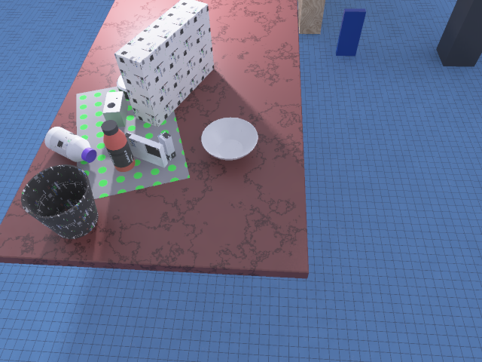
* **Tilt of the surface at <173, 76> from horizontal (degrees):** 90 degrees
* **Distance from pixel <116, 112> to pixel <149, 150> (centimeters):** 14.8 cm
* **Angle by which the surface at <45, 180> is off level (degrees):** 81 degrees
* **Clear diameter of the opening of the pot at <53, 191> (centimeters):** 10.8 cm
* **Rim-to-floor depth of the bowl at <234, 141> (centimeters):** 3.7 cm
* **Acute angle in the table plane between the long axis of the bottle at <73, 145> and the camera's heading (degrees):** 58 degrees
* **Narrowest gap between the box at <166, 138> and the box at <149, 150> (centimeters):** 0.7 cm
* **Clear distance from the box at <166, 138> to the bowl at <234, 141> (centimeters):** 6.0 cm
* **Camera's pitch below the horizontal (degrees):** 53 degrees
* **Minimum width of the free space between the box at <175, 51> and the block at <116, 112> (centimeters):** 2.2 cm
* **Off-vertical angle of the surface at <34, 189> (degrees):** 9 degrees
